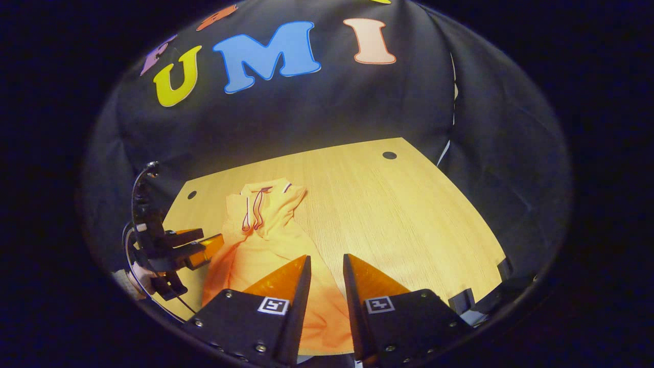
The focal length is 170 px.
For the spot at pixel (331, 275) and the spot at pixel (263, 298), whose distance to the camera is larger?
spot at pixel (331, 275)
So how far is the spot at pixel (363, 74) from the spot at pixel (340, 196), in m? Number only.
0.517
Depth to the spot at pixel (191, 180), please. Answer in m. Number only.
0.632
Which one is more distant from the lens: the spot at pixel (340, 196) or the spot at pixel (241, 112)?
spot at pixel (241, 112)
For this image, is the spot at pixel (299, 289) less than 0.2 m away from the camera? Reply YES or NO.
YES
